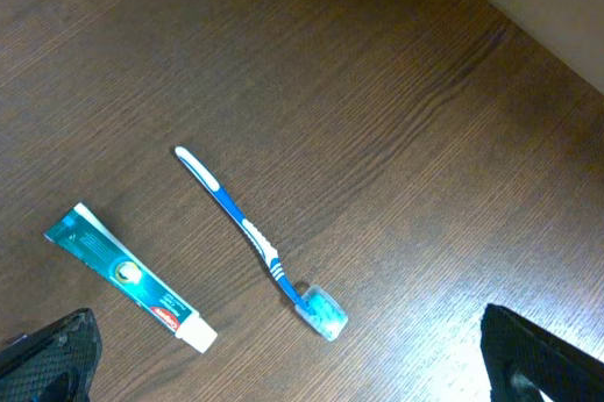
Right now, the blue-and-white toothbrush is 7.4 inches from the gripper tips.
Distance from the fingertips to the toothpaste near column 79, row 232: 9.3 inches.
